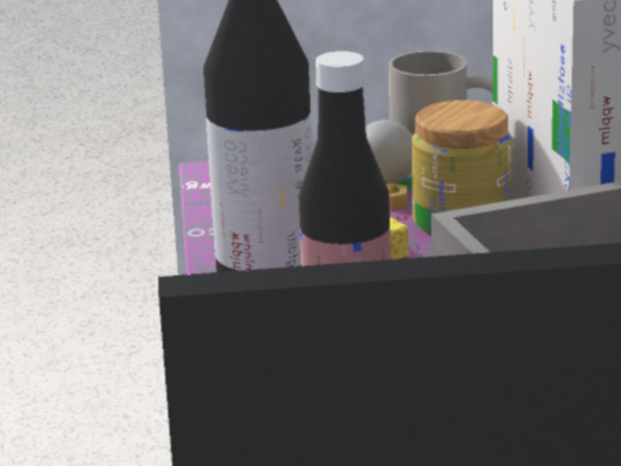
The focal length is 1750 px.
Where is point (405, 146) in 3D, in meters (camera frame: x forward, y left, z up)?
(1.488, -0.081, 0.074)

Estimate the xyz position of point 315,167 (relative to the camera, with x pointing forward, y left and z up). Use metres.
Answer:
(1.128, -0.003, 0.043)

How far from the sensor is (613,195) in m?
1.30

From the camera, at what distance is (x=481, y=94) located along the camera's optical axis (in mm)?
1795

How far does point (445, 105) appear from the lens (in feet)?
4.66

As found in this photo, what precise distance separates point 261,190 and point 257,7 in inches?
5.15

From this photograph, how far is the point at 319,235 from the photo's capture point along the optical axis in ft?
3.72

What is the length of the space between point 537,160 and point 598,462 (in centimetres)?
65.0

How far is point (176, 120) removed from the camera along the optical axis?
1.78 metres

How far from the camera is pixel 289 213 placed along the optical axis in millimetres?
1259

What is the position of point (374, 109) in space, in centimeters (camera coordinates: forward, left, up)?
(179.1, -6.6, 12.7)

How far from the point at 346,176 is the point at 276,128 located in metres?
0.12

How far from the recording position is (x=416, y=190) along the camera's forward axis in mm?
1409

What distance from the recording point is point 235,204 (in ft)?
4.12

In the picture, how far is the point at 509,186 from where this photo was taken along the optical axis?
140.5cm
